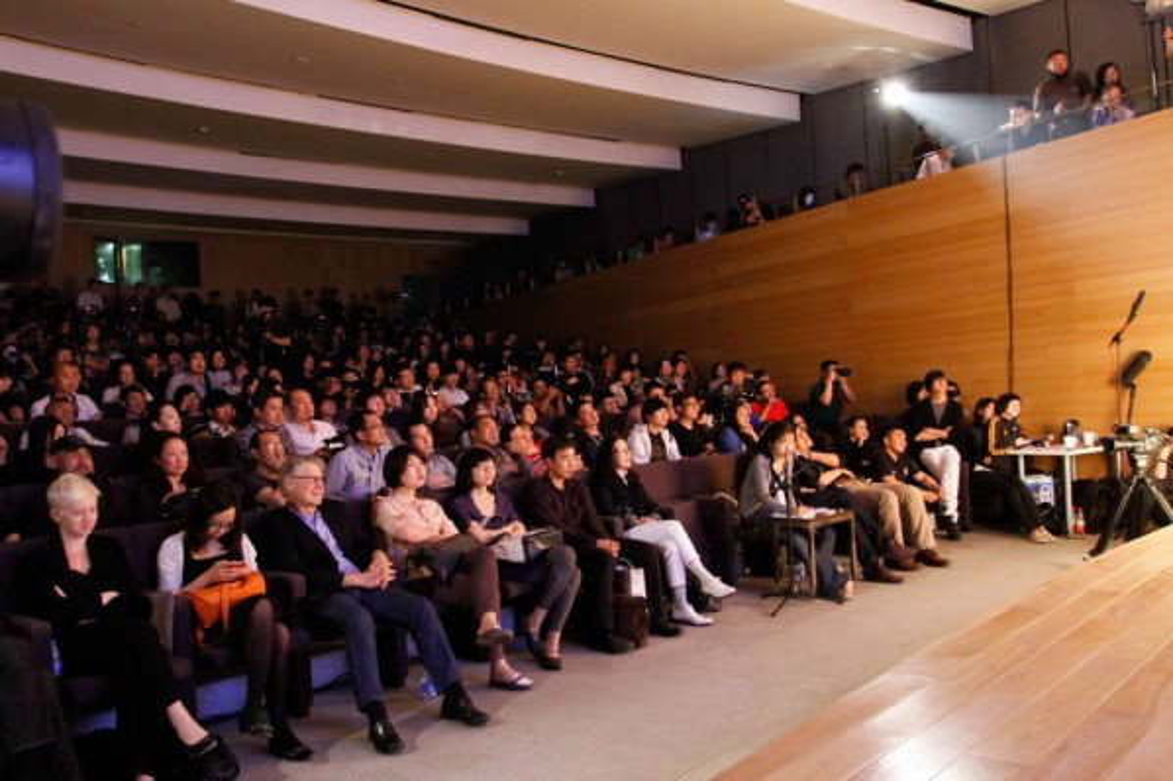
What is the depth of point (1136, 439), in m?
6.035
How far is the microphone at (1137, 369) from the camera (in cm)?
735.2
